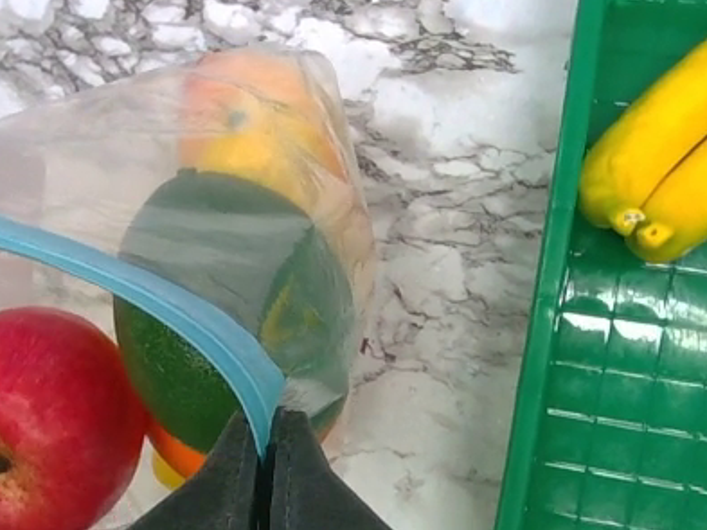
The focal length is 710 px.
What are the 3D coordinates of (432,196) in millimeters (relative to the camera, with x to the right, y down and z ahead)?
(43, -37, 398)

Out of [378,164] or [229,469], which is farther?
[378,164]

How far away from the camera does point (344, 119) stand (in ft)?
1.327

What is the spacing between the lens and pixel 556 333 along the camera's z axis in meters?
0.380

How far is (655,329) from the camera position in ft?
1.226

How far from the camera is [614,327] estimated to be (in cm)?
37.6

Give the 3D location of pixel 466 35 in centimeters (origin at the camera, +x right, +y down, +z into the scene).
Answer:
(6.1, -12.5, 40.4)

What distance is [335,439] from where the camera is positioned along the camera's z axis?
378 millimetres

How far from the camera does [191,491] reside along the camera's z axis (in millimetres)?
94

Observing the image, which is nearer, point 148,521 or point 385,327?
point 148,521

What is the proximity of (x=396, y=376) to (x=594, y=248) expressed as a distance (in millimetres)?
125

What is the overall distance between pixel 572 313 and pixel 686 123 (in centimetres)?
10.6

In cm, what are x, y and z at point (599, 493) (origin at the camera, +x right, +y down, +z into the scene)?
(13.0, 12.0, 36.9)

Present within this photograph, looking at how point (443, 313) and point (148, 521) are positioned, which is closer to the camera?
point (148, 521)

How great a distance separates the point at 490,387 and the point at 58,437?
0.248m

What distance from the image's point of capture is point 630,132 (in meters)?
0.349

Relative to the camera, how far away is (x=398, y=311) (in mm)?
396

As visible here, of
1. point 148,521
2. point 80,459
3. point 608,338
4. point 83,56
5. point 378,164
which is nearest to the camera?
point 148,521

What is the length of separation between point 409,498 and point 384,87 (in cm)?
23.1

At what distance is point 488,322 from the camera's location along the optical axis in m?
0.388

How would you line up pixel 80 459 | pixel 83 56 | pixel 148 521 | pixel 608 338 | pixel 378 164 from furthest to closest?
pixel 83 56, pixel 378 164, pixel 608 338, pixel 80 459, pixel 148 521

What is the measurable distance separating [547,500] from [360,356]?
0.414ft

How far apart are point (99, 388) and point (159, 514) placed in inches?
5.36
